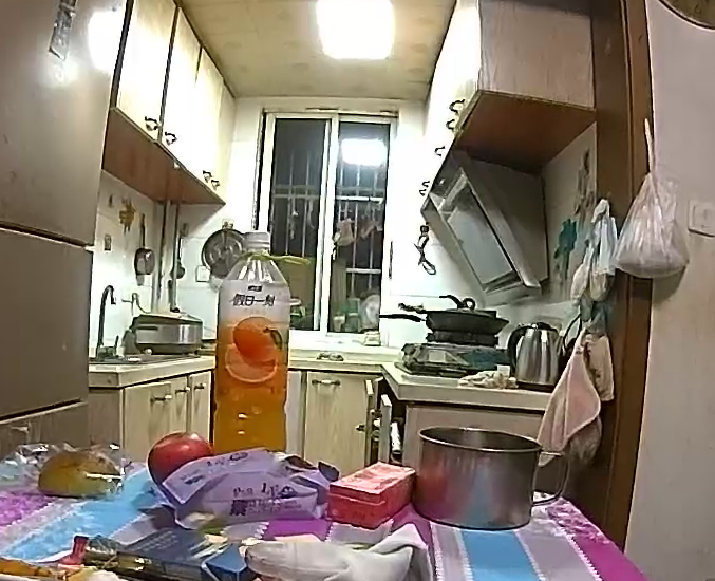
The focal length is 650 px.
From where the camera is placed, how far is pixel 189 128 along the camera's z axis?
113.11 inches

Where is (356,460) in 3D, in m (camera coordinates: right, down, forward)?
(-0.005, 0.831, 3.119)

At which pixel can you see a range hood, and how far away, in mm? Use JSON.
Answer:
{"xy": [489, 229], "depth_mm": 2627}

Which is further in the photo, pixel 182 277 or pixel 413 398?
pixel 182 277

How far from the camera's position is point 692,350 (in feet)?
4.854

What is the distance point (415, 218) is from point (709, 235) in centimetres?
233.8

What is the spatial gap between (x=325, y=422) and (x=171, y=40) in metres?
1.933

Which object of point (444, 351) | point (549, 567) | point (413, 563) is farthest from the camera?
point (444, 351)

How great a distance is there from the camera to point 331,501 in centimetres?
63.5

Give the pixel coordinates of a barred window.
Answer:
(332, 223)

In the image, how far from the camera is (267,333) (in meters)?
0.695

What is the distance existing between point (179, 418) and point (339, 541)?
1880 mm

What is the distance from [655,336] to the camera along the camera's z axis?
4.858 ft

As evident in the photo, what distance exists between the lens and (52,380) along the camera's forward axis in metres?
1.214

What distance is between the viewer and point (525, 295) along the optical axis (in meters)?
2.474

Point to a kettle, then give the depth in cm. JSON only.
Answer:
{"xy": [534, 355], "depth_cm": 193.1}

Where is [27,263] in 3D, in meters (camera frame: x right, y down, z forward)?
(-0.616, -0.083, 1.126)

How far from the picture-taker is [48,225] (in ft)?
3.931

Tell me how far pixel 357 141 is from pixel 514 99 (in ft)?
6.826

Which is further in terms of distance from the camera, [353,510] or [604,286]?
[604,286]
